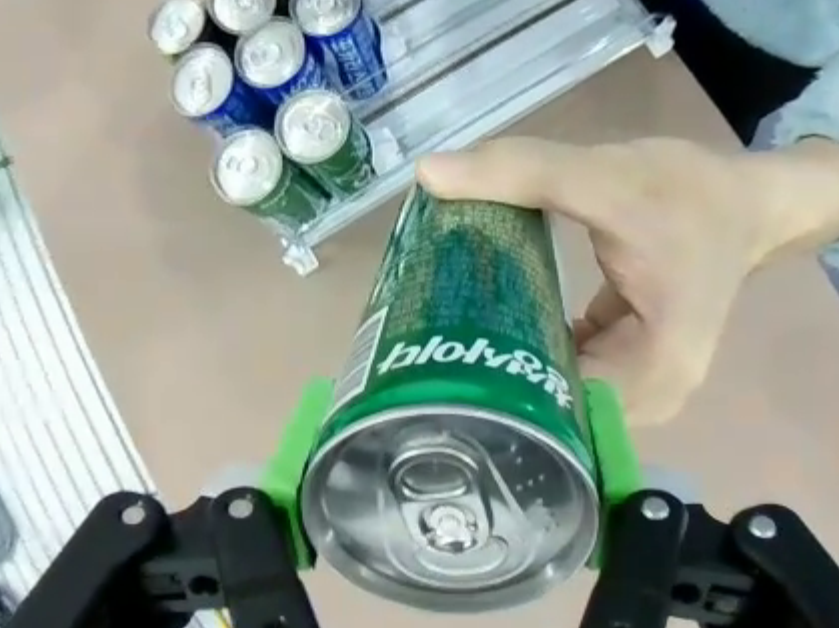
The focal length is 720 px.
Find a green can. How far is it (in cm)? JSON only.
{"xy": [449, 495], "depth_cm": 10.8}
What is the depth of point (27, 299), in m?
0.763
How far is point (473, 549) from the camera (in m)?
0.111
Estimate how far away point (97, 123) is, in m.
0.651
